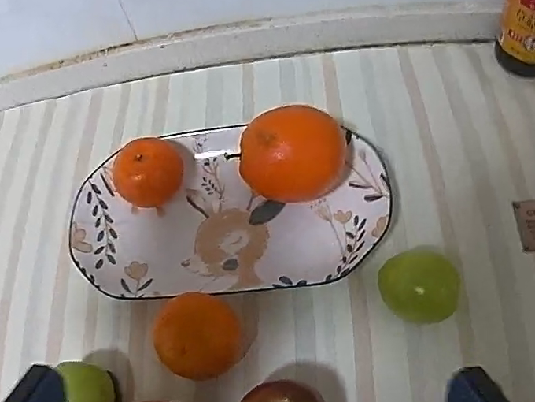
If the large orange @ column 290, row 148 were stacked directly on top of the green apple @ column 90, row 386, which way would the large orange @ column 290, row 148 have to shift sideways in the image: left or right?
Left
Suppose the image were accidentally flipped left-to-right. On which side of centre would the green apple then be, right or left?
Right
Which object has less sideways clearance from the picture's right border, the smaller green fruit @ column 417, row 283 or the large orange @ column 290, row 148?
The smaller green fruit
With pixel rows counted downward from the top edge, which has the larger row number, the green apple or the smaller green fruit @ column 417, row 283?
The green apple
